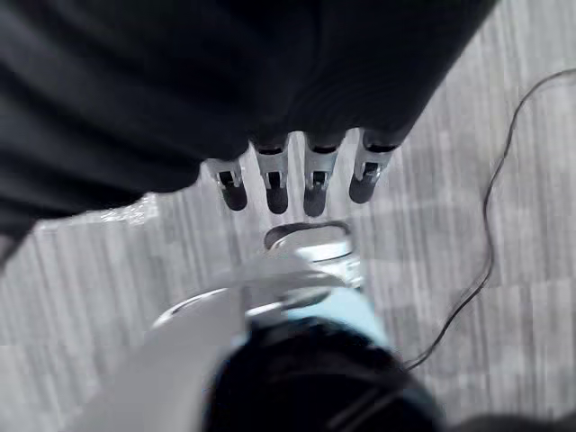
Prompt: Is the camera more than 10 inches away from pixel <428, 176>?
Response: Yes.

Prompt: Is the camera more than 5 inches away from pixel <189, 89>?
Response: No.

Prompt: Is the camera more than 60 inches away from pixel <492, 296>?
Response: No.

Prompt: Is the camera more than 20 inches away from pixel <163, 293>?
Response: Yes.

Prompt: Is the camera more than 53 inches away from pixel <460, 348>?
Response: No.

